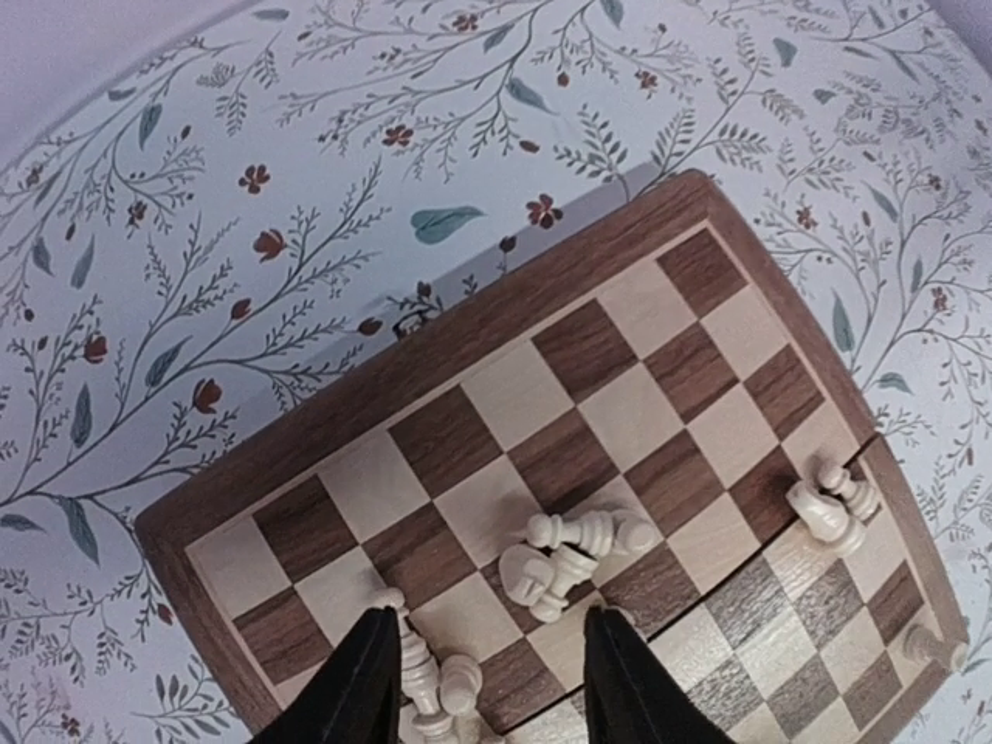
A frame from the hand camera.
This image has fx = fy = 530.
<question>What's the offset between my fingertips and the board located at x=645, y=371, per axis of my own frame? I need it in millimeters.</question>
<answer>right by 56 / up by 3 / forward by 110</answer>
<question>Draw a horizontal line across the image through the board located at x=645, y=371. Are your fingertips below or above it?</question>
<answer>below</answer>
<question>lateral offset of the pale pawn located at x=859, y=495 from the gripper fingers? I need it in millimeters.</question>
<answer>right by 144</answer>
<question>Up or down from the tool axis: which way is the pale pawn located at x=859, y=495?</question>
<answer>down</answer>
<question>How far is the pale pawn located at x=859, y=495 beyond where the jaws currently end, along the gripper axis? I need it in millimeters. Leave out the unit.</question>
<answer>70</answer>
